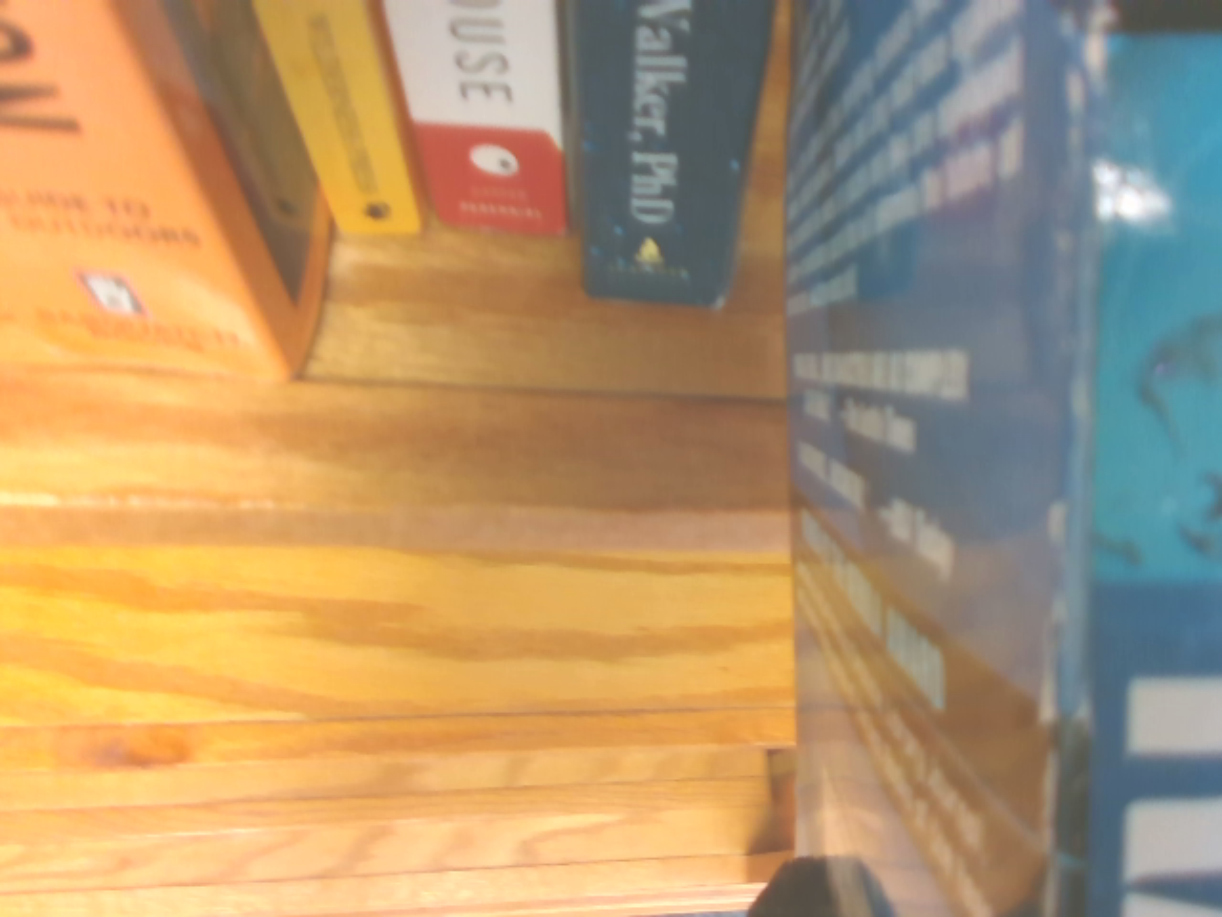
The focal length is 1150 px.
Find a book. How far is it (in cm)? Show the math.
Position in the image: (669, 71)
Opposite edges: (575, 152), (749, 152)
Size in the image = 749 − 575 = 174 px
True size ≈ 2.3 cm
Distance = focal length × true size / size in the image = 1150 × 2.3 / 174 = 15.2 cm
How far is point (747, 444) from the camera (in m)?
0.18
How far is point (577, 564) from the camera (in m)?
0.48
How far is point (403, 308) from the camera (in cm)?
17.7
